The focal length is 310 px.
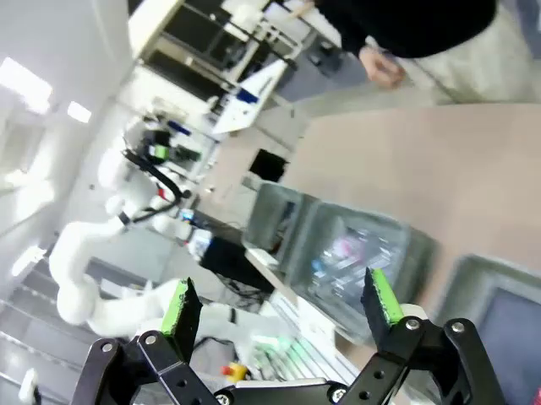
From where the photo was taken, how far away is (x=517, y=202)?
0.388m

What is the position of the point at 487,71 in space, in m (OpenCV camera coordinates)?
(0.503, -0.321, 0.539)

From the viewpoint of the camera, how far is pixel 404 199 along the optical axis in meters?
0.619

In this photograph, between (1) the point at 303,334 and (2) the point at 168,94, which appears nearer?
(1) the point at 303,334

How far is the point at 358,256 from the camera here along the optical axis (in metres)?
0.659

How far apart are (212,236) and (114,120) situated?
422.6 cm

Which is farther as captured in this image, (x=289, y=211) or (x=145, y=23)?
(x=145, y=23)

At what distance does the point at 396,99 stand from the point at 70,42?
3.046m

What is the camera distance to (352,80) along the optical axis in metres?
2.886

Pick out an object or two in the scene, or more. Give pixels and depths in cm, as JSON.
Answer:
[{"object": "table", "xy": [439, 186], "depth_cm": 54.8}]

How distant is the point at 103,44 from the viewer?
304.0 centimetres

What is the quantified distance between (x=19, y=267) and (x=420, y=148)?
483.3cm

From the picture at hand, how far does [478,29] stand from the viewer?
463mm

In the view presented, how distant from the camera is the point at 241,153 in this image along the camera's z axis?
221.8 cm

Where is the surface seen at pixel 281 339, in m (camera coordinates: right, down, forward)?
(0.036, 0.440, 0.974)

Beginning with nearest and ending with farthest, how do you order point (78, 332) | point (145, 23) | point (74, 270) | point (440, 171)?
1. point (440, 171)
2. point (74, 270)
3. point (78, 332)
4. point (145, 23)

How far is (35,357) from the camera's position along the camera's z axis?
8.300 feet

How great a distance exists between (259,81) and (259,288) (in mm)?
1515
